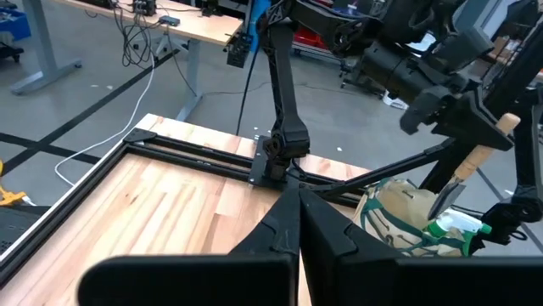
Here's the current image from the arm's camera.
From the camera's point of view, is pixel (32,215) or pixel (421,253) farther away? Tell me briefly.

Pixel (32,215) is farther.

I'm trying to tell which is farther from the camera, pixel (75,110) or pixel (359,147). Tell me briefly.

I think pixel (359,147).

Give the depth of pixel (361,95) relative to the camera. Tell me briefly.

It's roughly 12.7 ft from the lens.

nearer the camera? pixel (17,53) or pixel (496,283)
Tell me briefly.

Pixel (496,283).

